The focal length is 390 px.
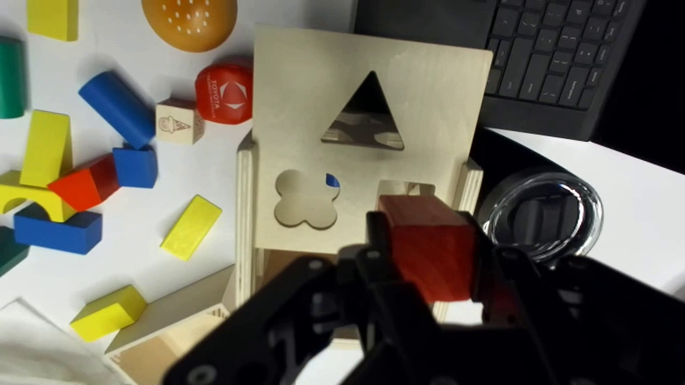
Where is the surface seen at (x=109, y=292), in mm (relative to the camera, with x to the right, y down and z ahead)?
(-245, 103, 408)

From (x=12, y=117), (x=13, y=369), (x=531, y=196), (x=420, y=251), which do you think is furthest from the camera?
(x=13, y=369)

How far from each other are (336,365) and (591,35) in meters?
0.427

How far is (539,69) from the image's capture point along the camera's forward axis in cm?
32.6

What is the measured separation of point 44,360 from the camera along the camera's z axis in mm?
435

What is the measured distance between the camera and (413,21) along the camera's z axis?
1.015ft

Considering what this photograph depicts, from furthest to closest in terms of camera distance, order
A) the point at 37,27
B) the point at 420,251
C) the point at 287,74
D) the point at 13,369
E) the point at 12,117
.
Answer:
the point at 13,369 > the point at 12,117 > the point at 37,27 > the point at 287,74 > the point at 420,251

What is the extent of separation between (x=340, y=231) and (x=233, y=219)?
176mm

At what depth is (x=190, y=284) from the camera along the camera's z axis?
408mm

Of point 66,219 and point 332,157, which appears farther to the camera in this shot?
point 66,219

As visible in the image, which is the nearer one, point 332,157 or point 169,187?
point 332,157

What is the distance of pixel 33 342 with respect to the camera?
0.431 meters

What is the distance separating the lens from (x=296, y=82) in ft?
0.674

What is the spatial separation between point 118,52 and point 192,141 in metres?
0.094

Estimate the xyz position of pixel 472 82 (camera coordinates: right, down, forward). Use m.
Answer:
(0.068, -0.060, 0.212)

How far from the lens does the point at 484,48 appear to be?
32.1 cm

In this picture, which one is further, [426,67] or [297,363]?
[426,67]

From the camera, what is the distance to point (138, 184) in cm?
34.5

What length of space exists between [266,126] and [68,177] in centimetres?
20.9

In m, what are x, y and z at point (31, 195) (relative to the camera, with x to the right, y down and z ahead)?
(-0.264, 0.002, 0.331)

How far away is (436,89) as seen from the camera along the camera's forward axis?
21.1 centimetres

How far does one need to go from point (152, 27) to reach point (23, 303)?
12.85 inches

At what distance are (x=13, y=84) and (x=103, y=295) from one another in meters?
0.218
